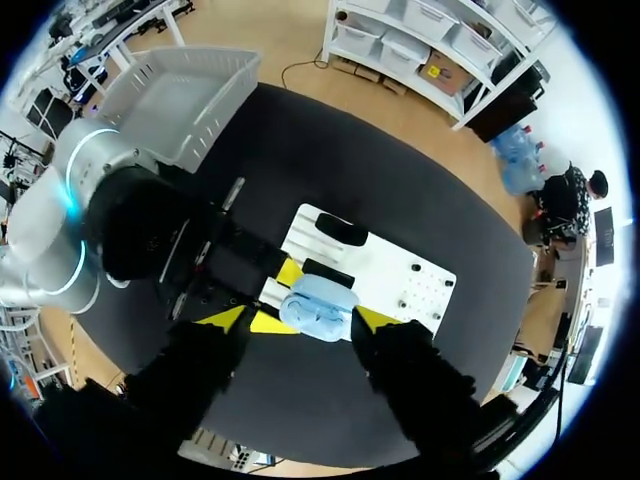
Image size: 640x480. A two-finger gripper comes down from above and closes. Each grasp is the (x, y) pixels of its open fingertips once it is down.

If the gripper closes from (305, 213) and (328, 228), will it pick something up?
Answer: No

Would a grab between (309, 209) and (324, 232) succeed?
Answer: No

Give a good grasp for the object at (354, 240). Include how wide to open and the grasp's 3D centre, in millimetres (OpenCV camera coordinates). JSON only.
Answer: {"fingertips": [[331, 248], [344, 216]], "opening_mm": 49, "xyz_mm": [42, -2, 287]}

